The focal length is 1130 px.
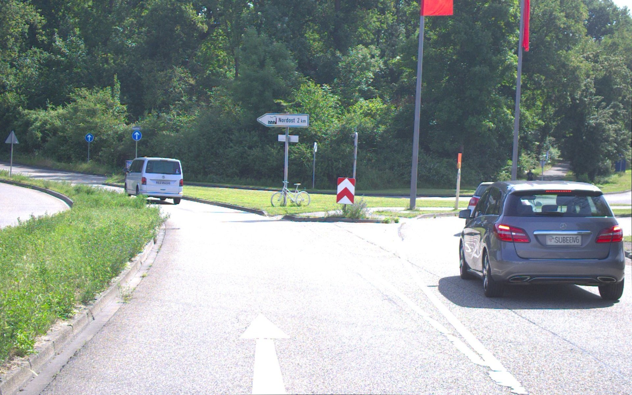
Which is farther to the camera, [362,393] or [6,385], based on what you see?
[362,393]

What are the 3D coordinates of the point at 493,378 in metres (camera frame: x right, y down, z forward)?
(1.41, 1.44, 8.84)

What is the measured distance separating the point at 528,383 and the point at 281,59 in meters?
69.5

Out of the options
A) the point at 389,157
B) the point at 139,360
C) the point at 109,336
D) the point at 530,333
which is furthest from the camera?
the point at 389,157

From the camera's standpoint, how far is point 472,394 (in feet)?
26.6

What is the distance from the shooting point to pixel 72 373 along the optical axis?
28.7 feet

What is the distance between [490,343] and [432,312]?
2484 mm

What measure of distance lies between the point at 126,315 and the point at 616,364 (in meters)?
5.36

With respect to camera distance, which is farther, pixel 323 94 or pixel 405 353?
pixel 323 94

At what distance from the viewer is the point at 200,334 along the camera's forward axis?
10.9m

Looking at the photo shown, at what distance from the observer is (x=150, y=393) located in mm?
7986

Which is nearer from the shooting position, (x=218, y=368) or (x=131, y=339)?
(x=218, y=368)

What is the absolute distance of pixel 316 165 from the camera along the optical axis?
239 feet

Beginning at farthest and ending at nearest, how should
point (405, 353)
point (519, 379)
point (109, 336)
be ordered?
point (109, 336) → point (405, 353) → point (519, 379)

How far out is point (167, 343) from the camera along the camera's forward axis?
1042 centimetres

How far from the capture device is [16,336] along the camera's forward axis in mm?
7918

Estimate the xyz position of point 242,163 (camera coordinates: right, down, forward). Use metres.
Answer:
(-4.81, -1.99, 75.55)

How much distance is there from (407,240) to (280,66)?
51940 mm

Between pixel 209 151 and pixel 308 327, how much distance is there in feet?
216

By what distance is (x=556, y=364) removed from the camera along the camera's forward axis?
9567 mm

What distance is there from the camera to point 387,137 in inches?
2975

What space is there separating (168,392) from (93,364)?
137 cm

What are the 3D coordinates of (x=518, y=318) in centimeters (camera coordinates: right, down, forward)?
(232, 141, 1280)
